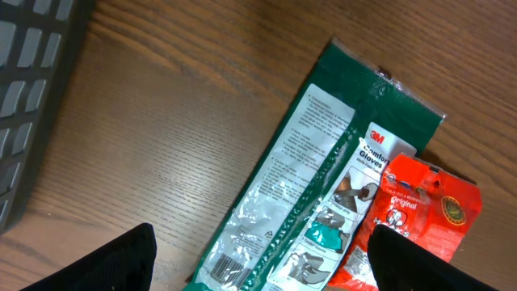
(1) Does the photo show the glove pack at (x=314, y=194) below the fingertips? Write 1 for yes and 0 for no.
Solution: 0
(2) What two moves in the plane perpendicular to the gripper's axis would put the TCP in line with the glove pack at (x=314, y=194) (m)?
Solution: right: 0.054 m and down: 0.086 m
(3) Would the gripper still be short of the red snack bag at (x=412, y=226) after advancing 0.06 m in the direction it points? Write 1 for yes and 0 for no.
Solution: 1
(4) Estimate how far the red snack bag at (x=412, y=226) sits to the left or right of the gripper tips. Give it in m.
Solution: right: 0.146 m
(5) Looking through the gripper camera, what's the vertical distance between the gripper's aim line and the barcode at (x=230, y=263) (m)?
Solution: down: 0.162 m
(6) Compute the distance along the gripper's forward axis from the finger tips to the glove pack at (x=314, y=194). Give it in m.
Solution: 0.143 m
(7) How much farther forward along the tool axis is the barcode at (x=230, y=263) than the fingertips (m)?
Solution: 0.124 m
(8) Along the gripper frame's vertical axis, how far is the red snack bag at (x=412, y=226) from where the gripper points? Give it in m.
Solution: down: 0.107 m
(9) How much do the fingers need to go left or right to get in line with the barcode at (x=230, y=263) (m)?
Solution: left: 0.031 m
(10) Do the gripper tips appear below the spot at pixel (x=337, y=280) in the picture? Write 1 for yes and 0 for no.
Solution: 0
